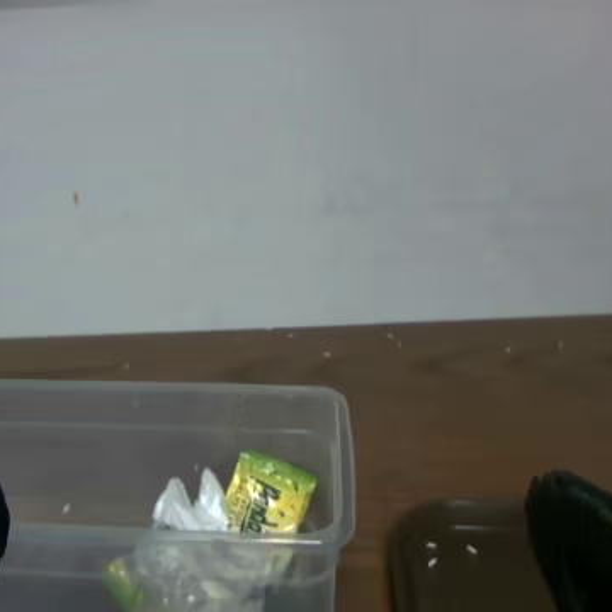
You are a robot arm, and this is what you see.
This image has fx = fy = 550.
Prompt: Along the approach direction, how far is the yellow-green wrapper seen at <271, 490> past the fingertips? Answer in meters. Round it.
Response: Close to 0.22 metres.

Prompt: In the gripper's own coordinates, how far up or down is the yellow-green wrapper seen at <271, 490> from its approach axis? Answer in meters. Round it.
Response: Move the gripper 0.21 metres down.

